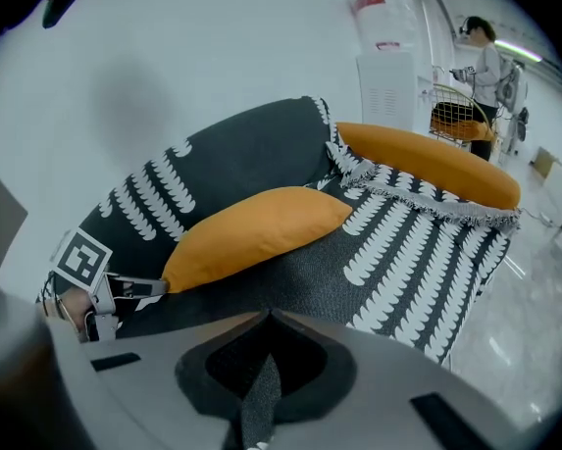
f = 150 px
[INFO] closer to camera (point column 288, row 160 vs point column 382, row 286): Point column 382, row 286
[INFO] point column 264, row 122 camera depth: 36.9 centimetres
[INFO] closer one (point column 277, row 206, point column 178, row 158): Point column 277, row 206
